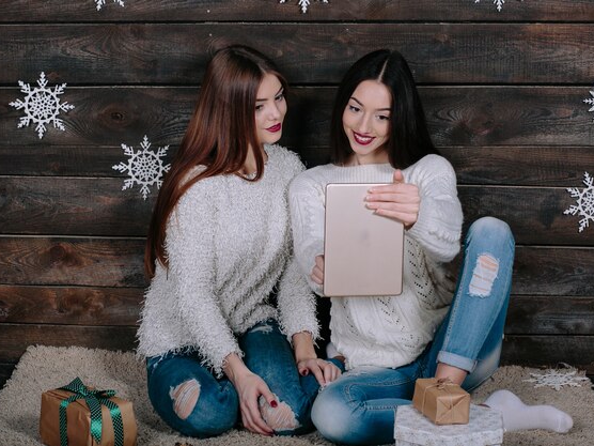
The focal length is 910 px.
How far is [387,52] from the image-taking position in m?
2.01

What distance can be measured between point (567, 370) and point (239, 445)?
95cm

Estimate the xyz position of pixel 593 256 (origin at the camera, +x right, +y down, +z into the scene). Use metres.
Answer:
(0.77, 0.09, 2.35)

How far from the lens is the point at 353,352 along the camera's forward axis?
6.69 feet

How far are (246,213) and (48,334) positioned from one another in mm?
763

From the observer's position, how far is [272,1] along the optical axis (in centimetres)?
224

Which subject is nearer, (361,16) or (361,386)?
(361,386)

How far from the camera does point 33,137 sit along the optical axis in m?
2.35

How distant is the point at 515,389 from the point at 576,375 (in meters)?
0.20

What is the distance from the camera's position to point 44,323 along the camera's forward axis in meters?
2.46

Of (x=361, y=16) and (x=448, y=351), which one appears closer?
(x=448, y=351)

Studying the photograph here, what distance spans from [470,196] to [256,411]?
822mm

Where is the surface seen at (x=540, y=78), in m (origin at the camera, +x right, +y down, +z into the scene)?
(0.61, -0.36, 2.26)

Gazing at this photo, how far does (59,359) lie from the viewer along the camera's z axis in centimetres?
239

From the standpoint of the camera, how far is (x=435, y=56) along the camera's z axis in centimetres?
225

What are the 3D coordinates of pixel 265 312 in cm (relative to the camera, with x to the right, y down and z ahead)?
(-8, 22, 219)

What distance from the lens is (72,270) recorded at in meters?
2.42

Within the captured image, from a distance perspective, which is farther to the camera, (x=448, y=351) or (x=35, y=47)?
(x=35, y=47)

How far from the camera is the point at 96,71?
2.31 meters

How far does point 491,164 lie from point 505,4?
15.5 inches

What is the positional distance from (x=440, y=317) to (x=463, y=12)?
2.49 ft
